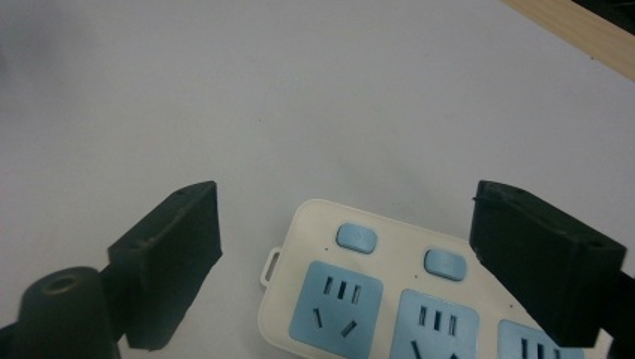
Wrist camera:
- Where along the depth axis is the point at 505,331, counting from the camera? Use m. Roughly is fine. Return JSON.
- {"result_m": 0.13}
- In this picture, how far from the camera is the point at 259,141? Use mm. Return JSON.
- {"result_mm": 214}
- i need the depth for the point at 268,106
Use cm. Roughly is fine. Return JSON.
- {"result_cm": 23}
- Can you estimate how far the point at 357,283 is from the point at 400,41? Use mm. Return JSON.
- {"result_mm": 206}
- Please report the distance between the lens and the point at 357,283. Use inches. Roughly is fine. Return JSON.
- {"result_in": 6}
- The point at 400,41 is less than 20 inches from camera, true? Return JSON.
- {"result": true}
